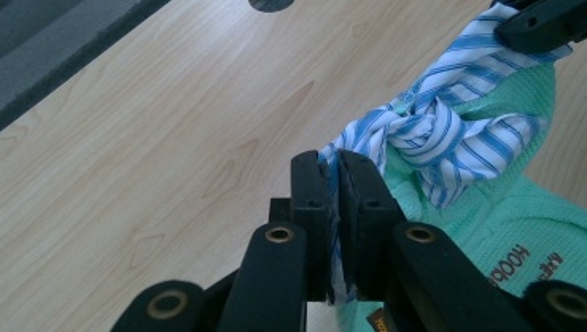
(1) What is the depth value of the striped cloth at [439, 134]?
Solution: 10.2 cm, roughly.
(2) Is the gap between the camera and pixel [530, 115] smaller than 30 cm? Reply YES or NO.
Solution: YES
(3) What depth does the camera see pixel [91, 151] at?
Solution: 28.2 cm.
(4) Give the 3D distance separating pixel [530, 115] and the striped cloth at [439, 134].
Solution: About 5.1 cm.
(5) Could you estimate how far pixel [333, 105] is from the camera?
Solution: It's roughly 28.3 cm from the lens.
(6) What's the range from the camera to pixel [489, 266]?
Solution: That's 20.8 cm.
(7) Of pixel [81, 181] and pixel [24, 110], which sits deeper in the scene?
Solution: That's pixel [24, 110].
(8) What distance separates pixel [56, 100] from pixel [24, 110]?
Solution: Close to 99.2 cm.
